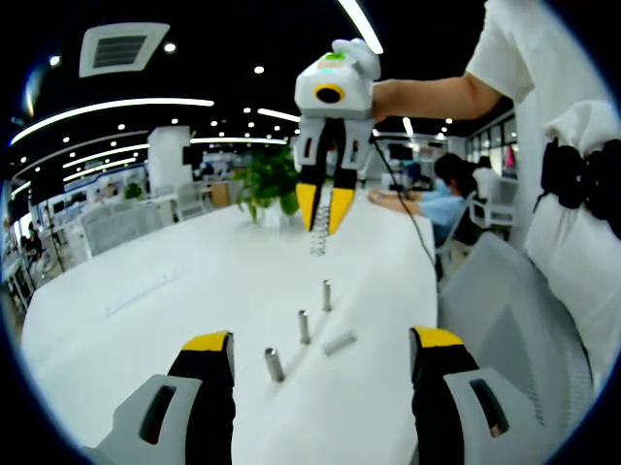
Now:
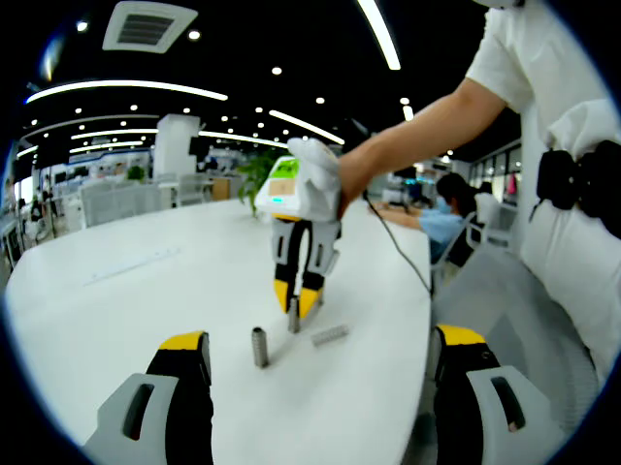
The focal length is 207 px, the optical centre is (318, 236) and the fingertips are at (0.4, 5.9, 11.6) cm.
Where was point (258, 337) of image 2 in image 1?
[271, 357]
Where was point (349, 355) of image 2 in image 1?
[358, 363]
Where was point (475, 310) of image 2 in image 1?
[480, 303]
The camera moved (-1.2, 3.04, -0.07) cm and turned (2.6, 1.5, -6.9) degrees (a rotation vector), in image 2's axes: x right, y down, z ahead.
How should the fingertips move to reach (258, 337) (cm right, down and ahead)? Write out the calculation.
Match in image 1: (271, 357)
Lens distortion: too large to triangulate
Estimated depth ≈ 18.1 cm
Right of the camera ≈ -5.9 cm
Down from the camera ≈ 10.0 cm
From the fingertips = (right, down, depth) − fingertips = (-5.9, 10.0, 18.1) − (0.4, 5.9, 11.6) = (-6.3, 4.1, 6.5) cm
Between the fingers? no
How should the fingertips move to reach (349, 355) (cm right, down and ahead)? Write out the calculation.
Match in image 1: (358, 363)
Lens distortion: too large to triangulate
Estimated depth ≈ 22.6 cm
Right of the camera ≈ 3.9 cm
Down from the camera ≈ 15.0 cm
From the fingertips = (right, down, depth) − fingertips = (3.9, 15.0, 22.6) − (0.4, 5.9, 11.6) = (3.5, 9.1, 11.0) cm
Between the fingers? no
